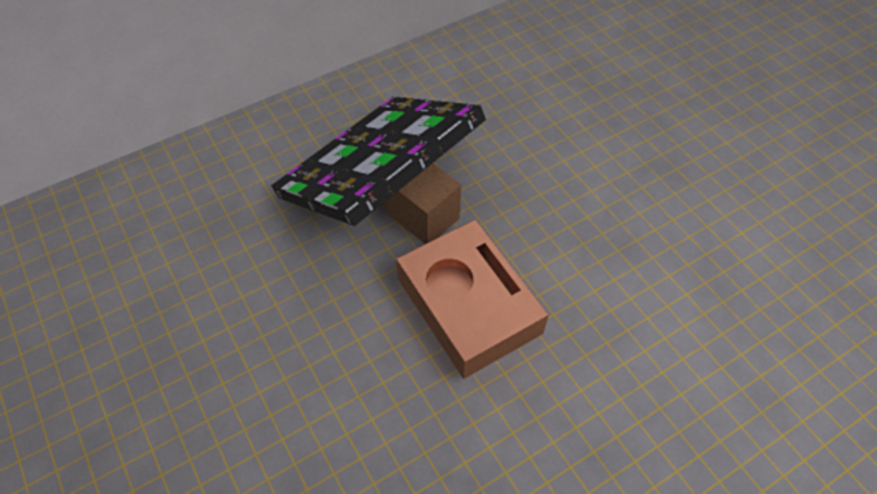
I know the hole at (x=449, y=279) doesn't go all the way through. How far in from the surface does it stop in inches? 0.5 inches
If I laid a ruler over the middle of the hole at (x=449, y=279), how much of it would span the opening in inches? 1.6 inches
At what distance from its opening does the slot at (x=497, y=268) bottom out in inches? 0.6 inches
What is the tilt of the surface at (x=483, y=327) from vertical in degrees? 90 degrees
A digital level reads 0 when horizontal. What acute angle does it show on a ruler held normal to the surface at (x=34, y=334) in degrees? 90 degrees
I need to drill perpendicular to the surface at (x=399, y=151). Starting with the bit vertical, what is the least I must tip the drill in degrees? 31 degrees
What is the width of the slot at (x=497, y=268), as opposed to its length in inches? 0.4 inches
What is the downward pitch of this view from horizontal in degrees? 57 degrees
